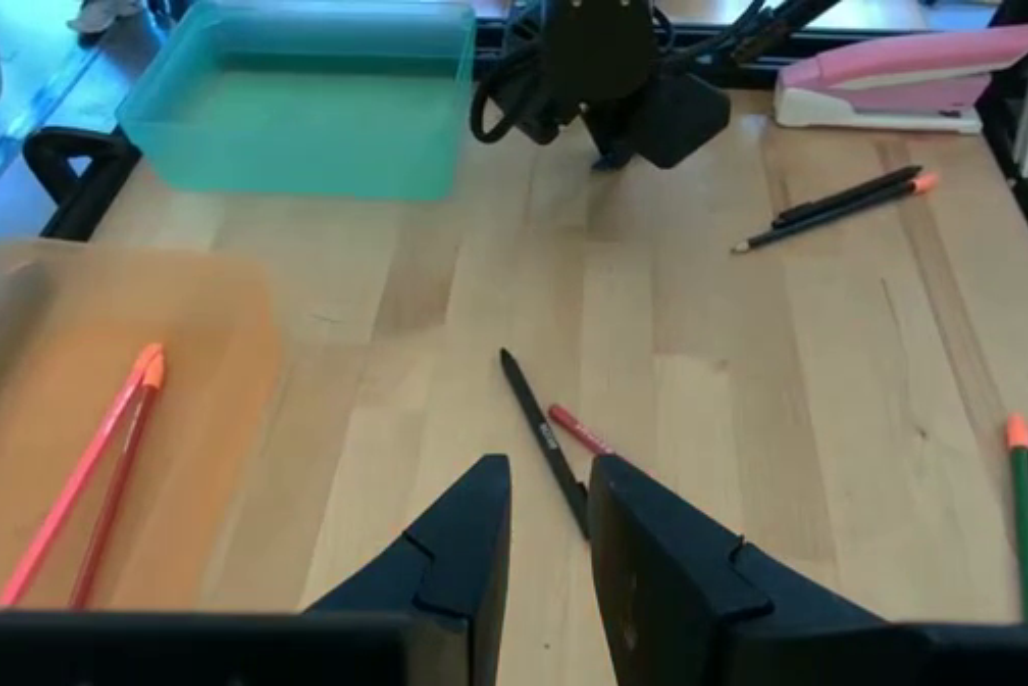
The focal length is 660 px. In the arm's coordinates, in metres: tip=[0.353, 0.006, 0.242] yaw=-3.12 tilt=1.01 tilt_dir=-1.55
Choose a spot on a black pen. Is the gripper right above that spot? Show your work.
Black pen: pixel (510, 368)
Where the gripper would land: below the image
Offset right in the image ≈ -0.001 m
Offset up in the image ≈ 0.210 m
Image right, in the arm's axes = (cos(yaw), sin(yaw)) = (cos(-3.12), sin(-3.12)) = (-1.000, -0.022)
Image up, in the arm's axes = (-sin(yaw), cos(yaw)) = (0.022, -1.000)
Move = offset right × image right + offset up × image up = -0.001 × (-1.000, -0.022) + 0.210 × (0.022, -1.000) = (0.006, -0.210) m
Target = tip + move = (0.353, 0.006) + (0.006, -0.210) = (0.359, -0.204) m
Length of the move = √(0.006² + (-0.210)²) = 0.210 m
Lined up (within 0.02 m)? 0.210 ≥ 0.02, so no
